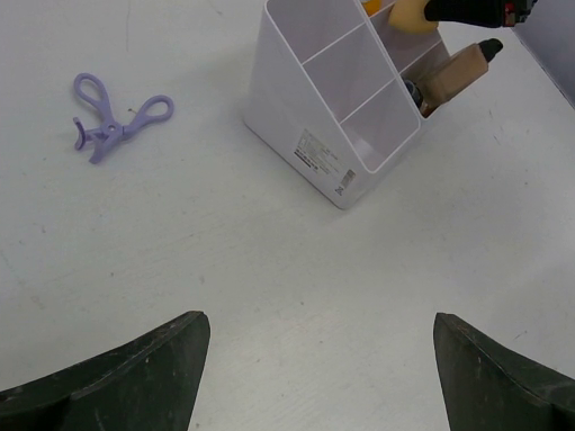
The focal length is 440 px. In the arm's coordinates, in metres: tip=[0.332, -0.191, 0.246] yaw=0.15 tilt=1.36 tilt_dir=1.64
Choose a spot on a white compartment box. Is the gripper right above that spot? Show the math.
White compartment box: at (319, 110)
Spot straight below the gripper: (230, 417)
Gap right in the picture ≈ 0.034 m
Gap up in the picture ≈ 0.234 m
Picture right, in the arm's axes = (cos(yaw), sin(yaw)) = (cos(0.15), sin(0.15)) = (0.989, 0.149)
Picture up, in the arm's axes = (-sin(yaw), cos(yaw)) = (-0.149, 0.989)
Move = gap right × picture right + gap up × picture up = 0.034 × (0.989, 0.149) + 0.234 × (-0.149, 0.989) = (-0.001, 0.236) m
Target = tip + move = (0.332, -0.191) + (-0.001, 0.236) = (0.331, 0.045) m
Length of the move = √((-0.001)² + 0.236²) = 0.236 m
Lined up (within 0.02 m)? 0.236 ≥ 0.02, so no
